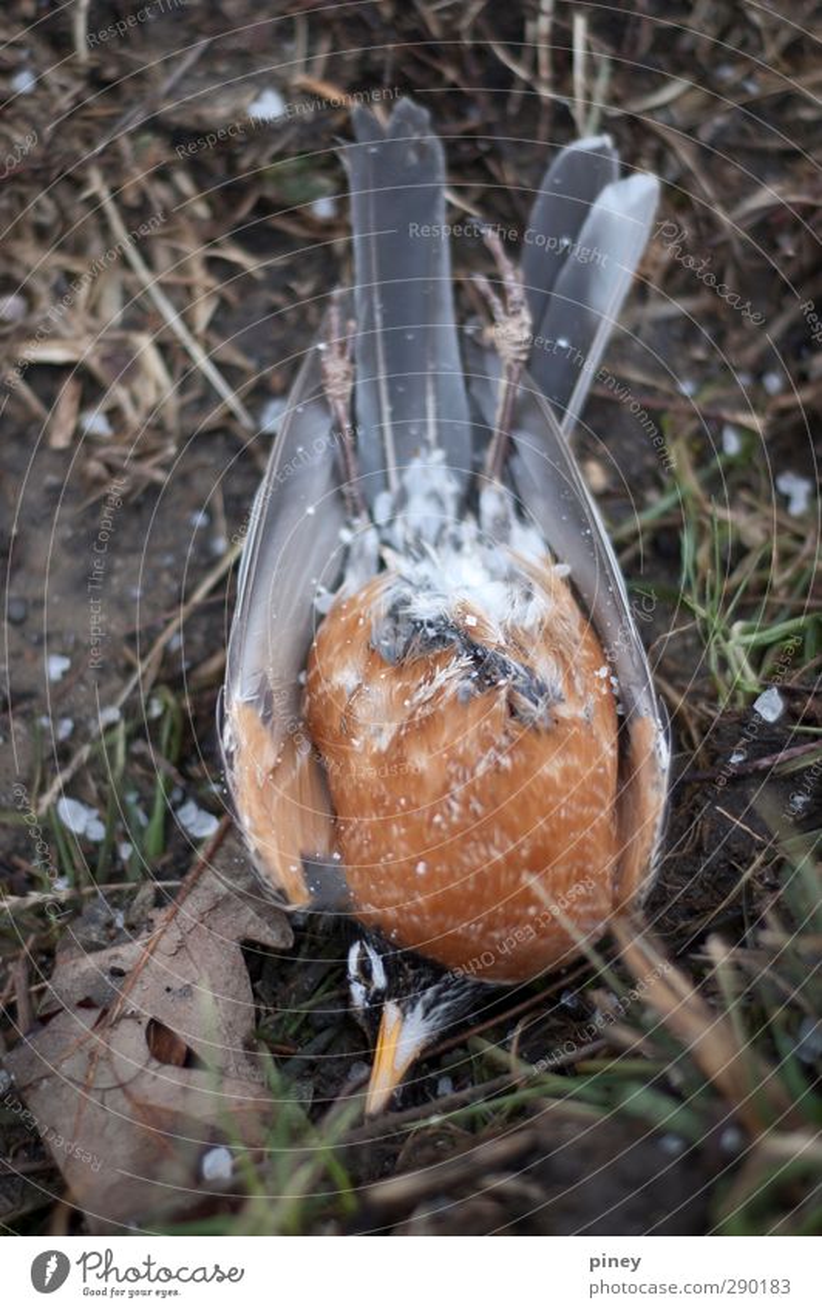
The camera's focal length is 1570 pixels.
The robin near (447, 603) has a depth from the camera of 34.6 centimetres.
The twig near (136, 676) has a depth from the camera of 37.4 centimetres.
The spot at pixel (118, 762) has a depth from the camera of 36.6 centimetres.
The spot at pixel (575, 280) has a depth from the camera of 36.7 centimetres.
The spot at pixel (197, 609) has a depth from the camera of 38.2 centimetres.
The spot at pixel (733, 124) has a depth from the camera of 39.0 centimetres.
